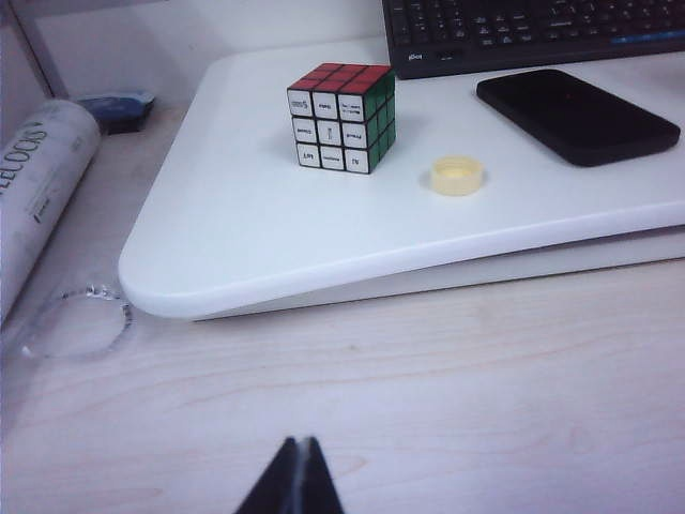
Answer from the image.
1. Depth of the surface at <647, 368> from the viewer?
26.3 cm
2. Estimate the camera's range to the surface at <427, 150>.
36.5 cm
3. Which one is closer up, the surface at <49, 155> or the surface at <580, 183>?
the surface at <580, 183>
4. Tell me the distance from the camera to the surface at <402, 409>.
25.7 cm
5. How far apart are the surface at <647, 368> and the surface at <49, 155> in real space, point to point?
48.0 cm
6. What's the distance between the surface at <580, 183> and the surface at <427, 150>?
10.9 cm
